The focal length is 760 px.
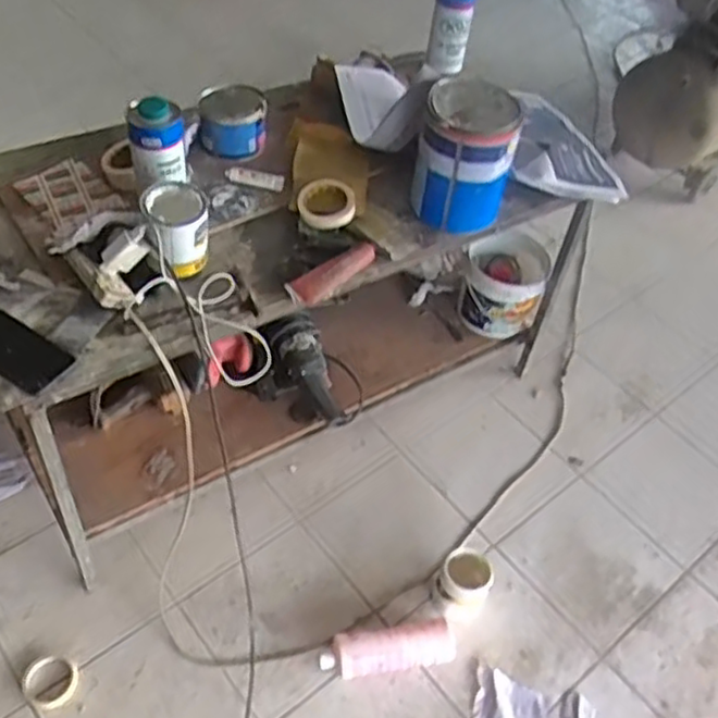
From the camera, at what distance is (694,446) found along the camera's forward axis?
6.676 feet

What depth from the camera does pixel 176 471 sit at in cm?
158.1

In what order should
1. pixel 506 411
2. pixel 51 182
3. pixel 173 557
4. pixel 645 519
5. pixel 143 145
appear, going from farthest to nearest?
pixel 506 411 → pixel 645 519 → pixel 173 557 → pixel 51 182 → pixel 143 145

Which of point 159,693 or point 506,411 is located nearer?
point 159,693

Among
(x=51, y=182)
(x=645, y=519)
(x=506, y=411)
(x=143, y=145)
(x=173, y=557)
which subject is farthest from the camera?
(x=506, y=411)

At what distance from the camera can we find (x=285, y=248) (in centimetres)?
136.8

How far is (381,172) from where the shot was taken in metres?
1.649

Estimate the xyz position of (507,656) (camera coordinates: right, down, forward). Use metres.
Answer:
(0.299, 0.599, 1.529)

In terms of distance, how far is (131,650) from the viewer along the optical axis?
148.1cm

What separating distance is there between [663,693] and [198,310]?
1.200m

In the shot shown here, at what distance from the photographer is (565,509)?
1.801 metres

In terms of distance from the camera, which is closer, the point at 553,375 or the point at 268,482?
the point at 268,482

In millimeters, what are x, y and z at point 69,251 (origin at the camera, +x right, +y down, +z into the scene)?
(-470, -174, 1232)

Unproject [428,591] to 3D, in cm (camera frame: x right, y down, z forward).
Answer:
(14.7, 49.5, 161.9)

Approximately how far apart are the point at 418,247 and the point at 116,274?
534mm

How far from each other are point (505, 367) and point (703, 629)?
828 millimetres

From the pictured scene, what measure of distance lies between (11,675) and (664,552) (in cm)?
142.2

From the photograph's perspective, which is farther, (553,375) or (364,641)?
(553,375)

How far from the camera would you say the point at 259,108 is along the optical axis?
1525mm

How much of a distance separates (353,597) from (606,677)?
0.535 m

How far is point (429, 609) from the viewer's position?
1.585 m

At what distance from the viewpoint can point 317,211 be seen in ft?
4.700

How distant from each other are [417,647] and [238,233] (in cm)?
85.6
